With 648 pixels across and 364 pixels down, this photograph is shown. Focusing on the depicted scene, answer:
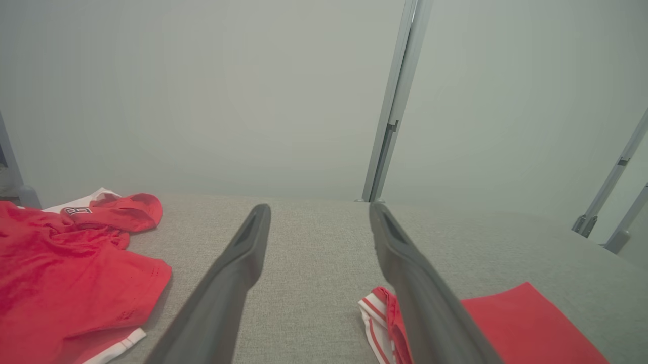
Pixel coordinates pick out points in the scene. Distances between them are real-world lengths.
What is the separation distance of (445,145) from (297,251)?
67.0 centimetres

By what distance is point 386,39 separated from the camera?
633 millimetres

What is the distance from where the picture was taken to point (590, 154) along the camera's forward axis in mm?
853

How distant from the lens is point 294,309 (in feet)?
0.789

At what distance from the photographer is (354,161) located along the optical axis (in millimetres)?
750

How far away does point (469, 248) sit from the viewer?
37.8cm

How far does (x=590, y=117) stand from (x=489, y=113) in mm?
392

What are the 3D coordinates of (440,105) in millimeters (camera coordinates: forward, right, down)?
(734, 347, -265)

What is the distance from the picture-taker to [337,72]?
0.644m

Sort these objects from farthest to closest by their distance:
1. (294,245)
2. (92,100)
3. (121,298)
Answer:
(92,100)
(294,245)
(121,298)

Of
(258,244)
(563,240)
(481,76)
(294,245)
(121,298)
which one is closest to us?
(258,244)

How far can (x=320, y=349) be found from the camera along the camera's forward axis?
0.209 meters

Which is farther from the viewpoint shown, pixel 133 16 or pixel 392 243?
pixel 133 16

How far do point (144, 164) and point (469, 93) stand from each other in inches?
37.02

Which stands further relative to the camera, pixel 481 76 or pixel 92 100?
pixel 481 76

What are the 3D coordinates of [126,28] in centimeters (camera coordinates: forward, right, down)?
(52.4, -43.8, -36.9)

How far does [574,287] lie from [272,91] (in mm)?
692

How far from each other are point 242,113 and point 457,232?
56.7cm

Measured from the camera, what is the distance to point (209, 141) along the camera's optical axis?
655 mm

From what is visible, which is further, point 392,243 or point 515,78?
point 515,78

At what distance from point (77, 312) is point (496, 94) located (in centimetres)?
99.3

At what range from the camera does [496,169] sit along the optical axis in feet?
2.756

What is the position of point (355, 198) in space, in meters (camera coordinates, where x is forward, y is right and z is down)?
(0.805, 0.101, 0.017)
